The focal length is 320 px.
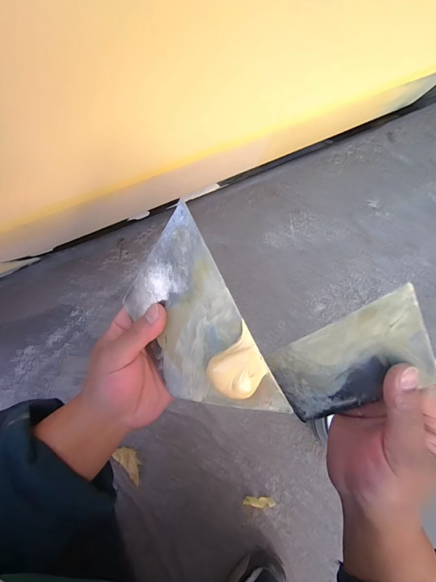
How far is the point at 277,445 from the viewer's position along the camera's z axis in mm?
686

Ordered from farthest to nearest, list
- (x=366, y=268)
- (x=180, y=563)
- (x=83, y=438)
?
1. (x=366, y=268)
2. (x=180, y=563)
3. (x=83, y=438)

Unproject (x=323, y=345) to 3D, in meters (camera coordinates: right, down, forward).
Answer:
(0.084, 0.043, 0.253)

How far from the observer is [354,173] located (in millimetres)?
918

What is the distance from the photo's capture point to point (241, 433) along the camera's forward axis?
0.691m

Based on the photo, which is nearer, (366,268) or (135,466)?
(135,466)

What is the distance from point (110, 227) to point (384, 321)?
404 millimetres

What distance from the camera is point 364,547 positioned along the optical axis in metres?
0.250

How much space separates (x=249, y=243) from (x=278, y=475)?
544 mm

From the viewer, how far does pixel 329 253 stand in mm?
838

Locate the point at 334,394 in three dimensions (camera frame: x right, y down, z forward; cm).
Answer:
(9.7, 8.6, 26.7)

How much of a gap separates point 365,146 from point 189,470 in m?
1.001

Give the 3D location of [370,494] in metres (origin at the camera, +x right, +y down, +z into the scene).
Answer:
(0.106, 0.141, 0.224)

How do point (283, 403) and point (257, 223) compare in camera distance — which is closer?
point (283, 403)

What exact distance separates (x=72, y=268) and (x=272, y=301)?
0.511 m

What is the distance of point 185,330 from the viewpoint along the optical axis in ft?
0.896

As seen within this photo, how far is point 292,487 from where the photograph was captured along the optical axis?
65.9cm

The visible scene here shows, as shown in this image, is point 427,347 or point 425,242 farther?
point 425,242

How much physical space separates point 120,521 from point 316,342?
2.285 feet

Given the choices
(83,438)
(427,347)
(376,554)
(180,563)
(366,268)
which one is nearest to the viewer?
(427,347)

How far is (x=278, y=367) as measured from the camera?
284mm

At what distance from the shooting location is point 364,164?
93.2 centimetres

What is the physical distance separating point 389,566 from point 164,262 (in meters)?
0.284
